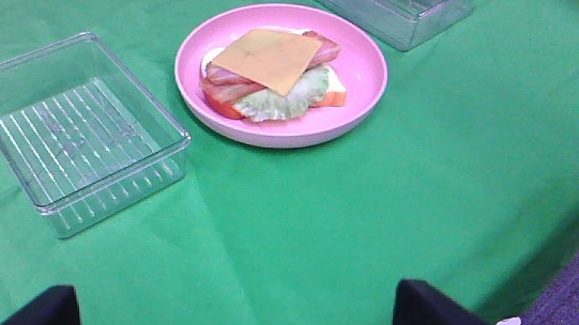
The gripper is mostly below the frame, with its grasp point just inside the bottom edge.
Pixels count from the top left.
With respect to the gripper tips, the lateral displacement of the cheese seen at column 269, row 57 is 41 mm to the right.
Along the tool axis, the cheese seen at column 269, row 57 sits beyond the tool tip by 435 mm.
